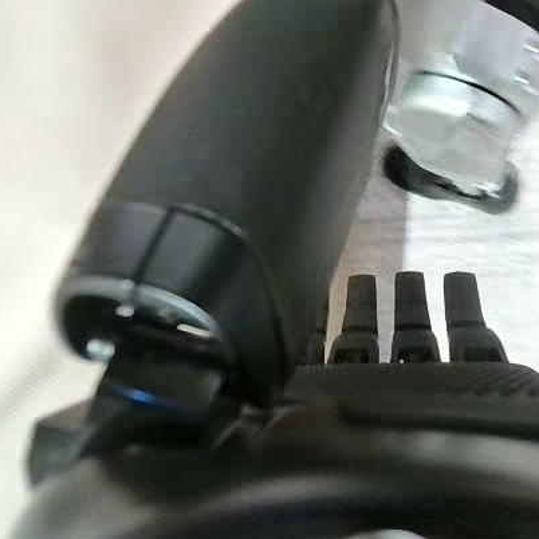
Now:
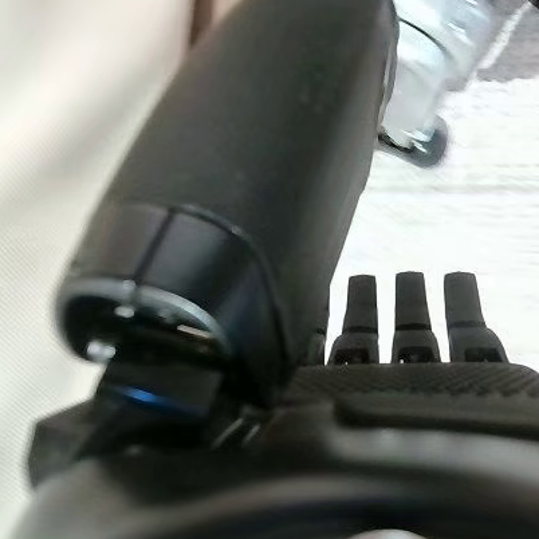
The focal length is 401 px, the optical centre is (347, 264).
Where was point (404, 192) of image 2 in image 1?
[473, 241]
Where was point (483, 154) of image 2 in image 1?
out of view
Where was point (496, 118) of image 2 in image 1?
out of view
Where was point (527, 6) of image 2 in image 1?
out of view
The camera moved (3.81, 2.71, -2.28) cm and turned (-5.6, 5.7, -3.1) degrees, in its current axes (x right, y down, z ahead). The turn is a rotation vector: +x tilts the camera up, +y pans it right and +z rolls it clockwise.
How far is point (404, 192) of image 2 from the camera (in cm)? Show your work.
Match in image 1: (473, 241)
Lens distortion: small
Without the rotation = (473, 241) rotated by (5.6, -5.7, 3.1) degrees = (433, 208)
Shift in x = 433 - 404 = 29 px
Pixels from centre = 433 - 347 = 86 px
Depth = (focal length * move right - pixels from centre * move ahead) / shift = (401 * 3.81 - 86 * (-2.28)) / 29 = (1527.81 - (-196.08)) / 29 = 1723.89 / 29 = 59.4 cm
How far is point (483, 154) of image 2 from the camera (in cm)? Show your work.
Match in image 1: out of view, so can't triangulate
Depth by eye ≈ 56.7 cm
